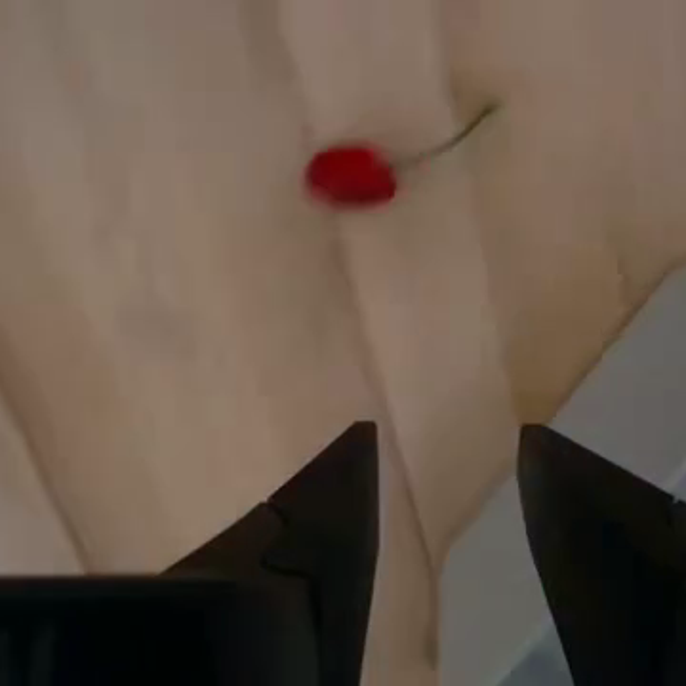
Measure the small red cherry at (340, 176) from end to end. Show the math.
Real span ≈ 3.0 cm
Endpoints: (305, 176), (395, 176)
Apparent span = 395 - 305 = 90 px
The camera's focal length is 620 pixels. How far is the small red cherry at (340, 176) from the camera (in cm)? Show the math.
Depth = focal length * real span / apparent span = 620 * 3.0 / 90 = 20.7 cm
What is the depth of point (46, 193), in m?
0.207
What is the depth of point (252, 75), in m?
0.200
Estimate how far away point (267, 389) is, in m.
0.233
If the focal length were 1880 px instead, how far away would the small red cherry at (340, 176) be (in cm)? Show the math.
Depth = focal length * real span / apparent span = 1880 * 3.0 / 90 = 62.7 cm
